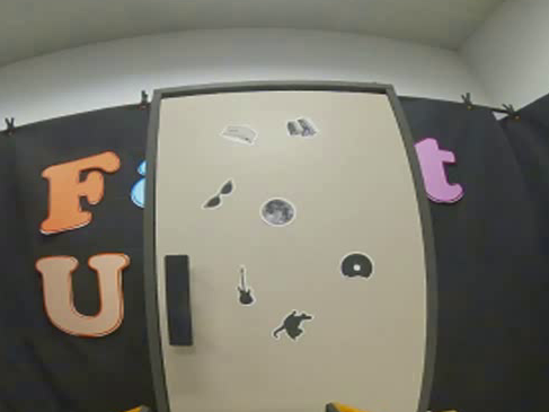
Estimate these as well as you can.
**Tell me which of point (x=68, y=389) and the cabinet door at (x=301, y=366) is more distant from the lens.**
Probably point (x=68, y=389).

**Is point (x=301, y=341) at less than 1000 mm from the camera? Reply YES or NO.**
YES

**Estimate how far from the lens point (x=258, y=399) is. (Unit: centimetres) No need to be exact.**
Close to 43 cm.

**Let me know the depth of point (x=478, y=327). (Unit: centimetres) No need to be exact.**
107 cm.

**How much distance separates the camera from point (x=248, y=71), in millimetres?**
It's about 2011 mm away.

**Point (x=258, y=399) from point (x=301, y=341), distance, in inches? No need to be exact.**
Just about 4 in.

